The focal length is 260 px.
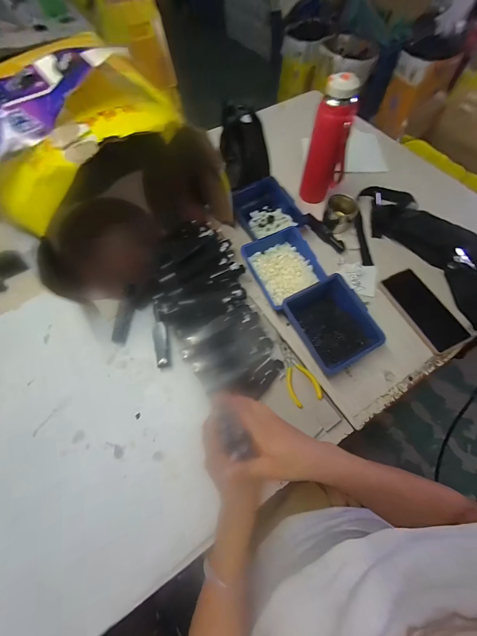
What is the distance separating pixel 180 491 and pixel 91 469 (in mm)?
140

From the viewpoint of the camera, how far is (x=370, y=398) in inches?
16.33

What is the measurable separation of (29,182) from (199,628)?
55.5cm

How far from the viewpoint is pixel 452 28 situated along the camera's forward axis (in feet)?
3.994

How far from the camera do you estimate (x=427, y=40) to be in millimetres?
1237

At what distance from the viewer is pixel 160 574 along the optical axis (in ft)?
1.109

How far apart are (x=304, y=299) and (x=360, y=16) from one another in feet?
6.070

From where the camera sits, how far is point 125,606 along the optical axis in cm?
32.3

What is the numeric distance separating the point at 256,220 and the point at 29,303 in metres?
0.511

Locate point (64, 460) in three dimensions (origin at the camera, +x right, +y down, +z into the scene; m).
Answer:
(-0.269, 0.221, 0.396)

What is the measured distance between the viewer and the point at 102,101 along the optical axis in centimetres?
34.0

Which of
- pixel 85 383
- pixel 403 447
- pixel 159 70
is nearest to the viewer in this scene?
pixel 85 383

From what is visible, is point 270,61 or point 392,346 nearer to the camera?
point 392,346

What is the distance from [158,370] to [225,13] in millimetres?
2519

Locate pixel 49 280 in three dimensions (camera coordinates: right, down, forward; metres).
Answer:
(-0.321, -0.063, 0.433)

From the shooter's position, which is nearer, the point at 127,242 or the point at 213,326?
the point at 213,326

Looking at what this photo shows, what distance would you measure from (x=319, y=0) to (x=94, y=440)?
2311 mm

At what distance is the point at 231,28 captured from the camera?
178.7cm

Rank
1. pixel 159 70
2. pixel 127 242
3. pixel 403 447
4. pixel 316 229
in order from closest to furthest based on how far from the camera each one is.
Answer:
pixel 127 242
pixel 316 229
pixel 403 447
pixel 159 70

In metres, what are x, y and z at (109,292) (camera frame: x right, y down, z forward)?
(-0.247, -0.048, 0.489)

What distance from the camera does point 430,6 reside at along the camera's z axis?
1.166 metres

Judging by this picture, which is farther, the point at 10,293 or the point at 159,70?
the point at 159,70

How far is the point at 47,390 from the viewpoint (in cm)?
44.5
